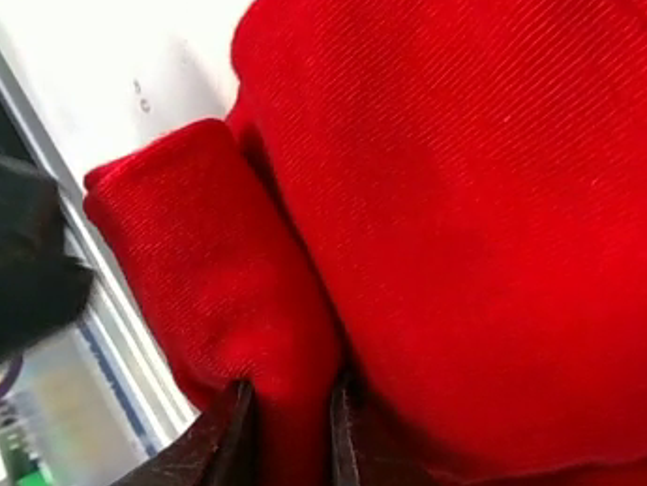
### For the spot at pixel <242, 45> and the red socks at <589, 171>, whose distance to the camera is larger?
The spot at pixel <242, 45>.

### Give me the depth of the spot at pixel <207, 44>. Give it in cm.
About 15.9 cm.

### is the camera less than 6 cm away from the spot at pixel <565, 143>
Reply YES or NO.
NO.

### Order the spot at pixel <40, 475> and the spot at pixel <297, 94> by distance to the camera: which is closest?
The spot at pixel <297, 94>.

